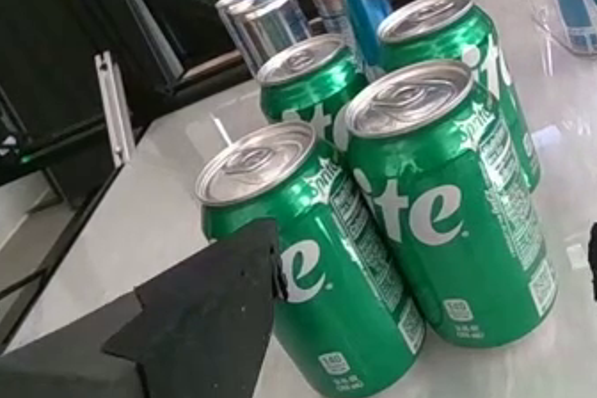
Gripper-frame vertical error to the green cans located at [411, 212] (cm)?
down: 4.6 centimetres
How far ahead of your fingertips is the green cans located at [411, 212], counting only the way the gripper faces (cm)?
10.0 centimetres
